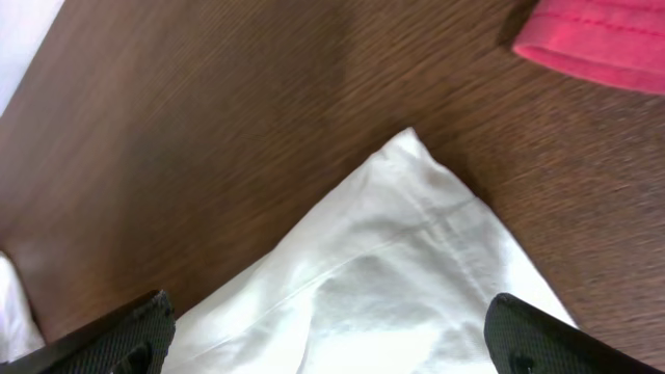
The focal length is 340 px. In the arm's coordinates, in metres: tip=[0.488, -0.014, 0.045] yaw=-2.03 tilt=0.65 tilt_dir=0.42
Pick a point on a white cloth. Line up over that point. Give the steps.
White cloth: pixel (361, 300)
Where the gripper would land: (393, 267)
Gap right in the image: about -0.015 m
Gap up in the image: about -0.017 m
Image right, in the arm's axes = (cos(yaw), sin(yaw)) = (cos(-2.03), sin(-2.03)) = (-0.443, -0.896)
Image up, in the arm's axes = (-sin(yaw), cos(yaw)) = (0.896, -0.443)
Move = gap right * image right + gap up * image up = -0.015 * (-0.443, -0.896) + (-0.017) * (0.896, -0.443) = (-0.009, 0.021) m
New position = tip + move = (0.488, -0.014) + (-0.009, 0.021) = (0.479, 0.007) m
Length of the move = sqrt((-0.009)^2 + 0.021^2) = 0.023 m
Lined up to begin with (within 0.02 m)? 0.023 >= 0.02, so no
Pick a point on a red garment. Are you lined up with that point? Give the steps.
Red garment: pixel (594, 39)
Where the gripper would land: (393, 267)
Gap right in the image: about 0.063 m
Gap up in the image: about 0.076 m
Image right, in the arm's axes = (cos(yaw), sin(yaw)) = (cos(-2.03), sin(-2.03)) = (-0.443, -0.896)
Image up, in the arm's axes = (-sin(yaw), cos(yaw)) = (0.896, -0.443)
Move = gap right * image right + gap up * image up = 0.063 * (-0.443, -0.896) + 0.076 * (0.896, -0.443) = (0.040, -0.090) m
New position = tip + move = (0.488, -0.014) + (0.040, -0.090) = (0.528, -0.104) m
Length of the move = sqrt(0.040^2 + (-0.090)^2) = 0.098 m
Lined up (within 0.02 m)? 0.098 >= 0.02, so no
